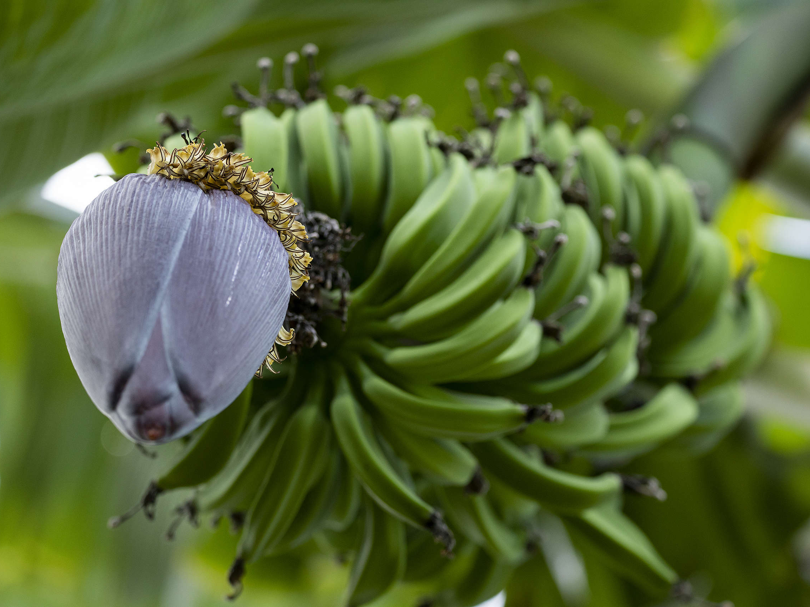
Query: Give me the depth of the green banana at x=378, y=465. Use centimetres. Just the number.
Result: 70.9
Query: How far apart, point to point, are the green banana at x=378, y=465 and the point at x=308, y=394? Use centimetres. Just the number.
Result: 6.8
Query: Range to the point at x=218, y=359? Use centimetres. Just the number.
Result: 52.1
Query: For this image, determine the depth of the point at x=112, y=313. Use centimetres. Just the number.
Result: 51.8
Query: For the log: distance between the point at x=112, y=313 and the point at x=421, y=305? Use centimetres. Just the number.
Result: 24.6
Query: the depth at the point at x=421, y=305? Use centimetres. Just the number.
Result: 72.1
Query: Find the depth of the point at x=308, y=394. Use centimetres. Just the number.
Result: 74.4
